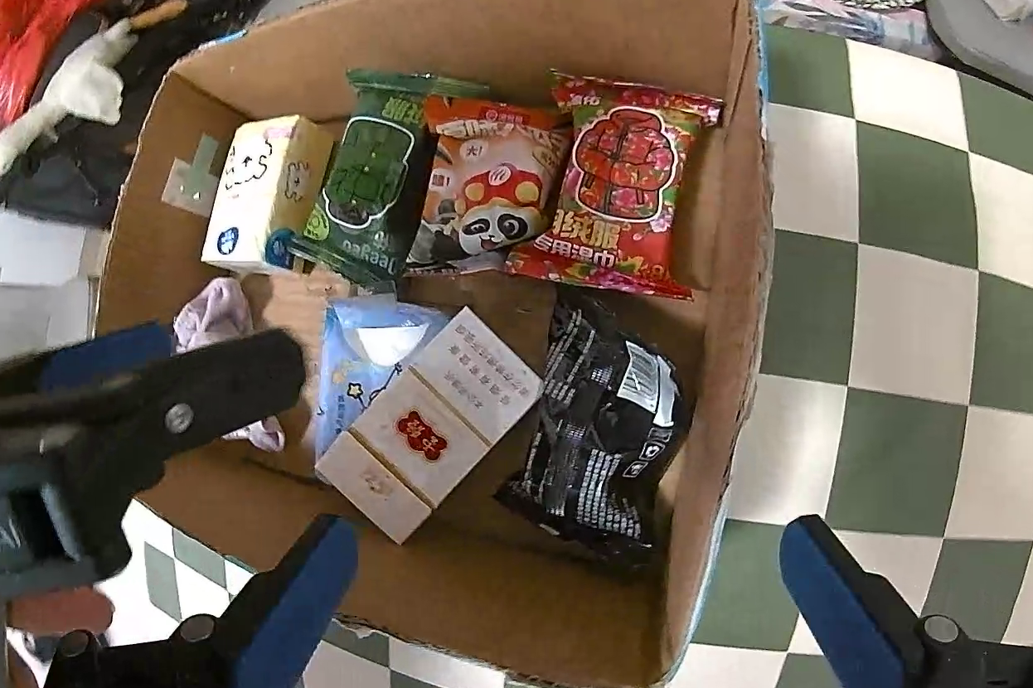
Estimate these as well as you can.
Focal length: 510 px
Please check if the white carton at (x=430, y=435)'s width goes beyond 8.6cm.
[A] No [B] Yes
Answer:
A
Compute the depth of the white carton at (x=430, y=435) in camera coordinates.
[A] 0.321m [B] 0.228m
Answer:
B
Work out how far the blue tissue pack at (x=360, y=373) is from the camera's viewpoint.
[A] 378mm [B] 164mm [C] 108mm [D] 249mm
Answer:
D
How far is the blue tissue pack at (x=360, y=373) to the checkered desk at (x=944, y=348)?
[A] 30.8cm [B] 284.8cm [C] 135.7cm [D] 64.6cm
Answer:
A
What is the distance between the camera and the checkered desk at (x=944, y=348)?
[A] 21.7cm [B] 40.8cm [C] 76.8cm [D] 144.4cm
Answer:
A
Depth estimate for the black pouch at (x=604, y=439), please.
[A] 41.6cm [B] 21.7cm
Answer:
B
